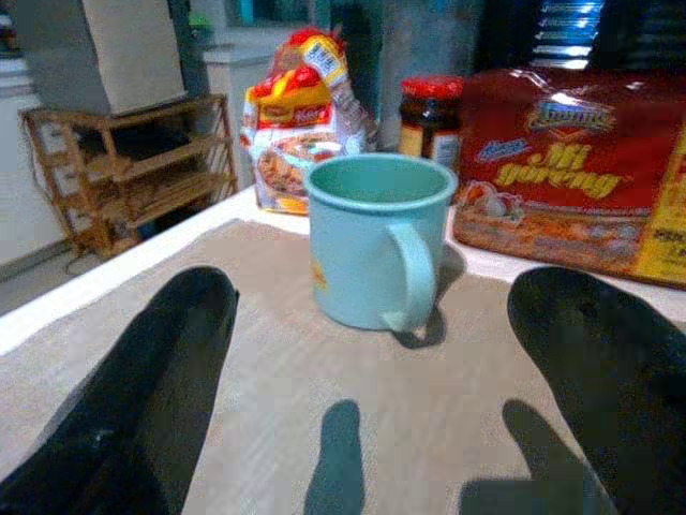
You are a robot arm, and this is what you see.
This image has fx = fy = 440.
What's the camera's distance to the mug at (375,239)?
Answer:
21 cm
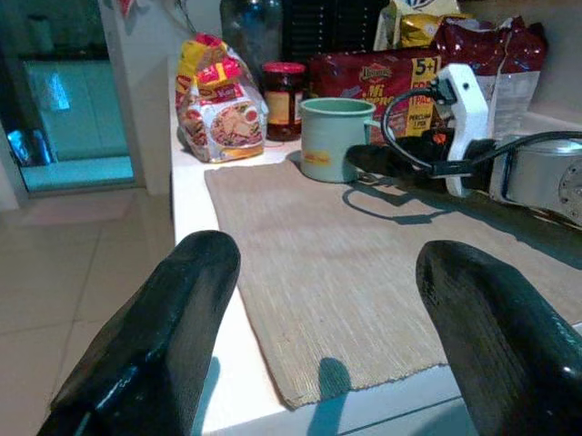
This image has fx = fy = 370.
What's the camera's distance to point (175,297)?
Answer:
7 cm
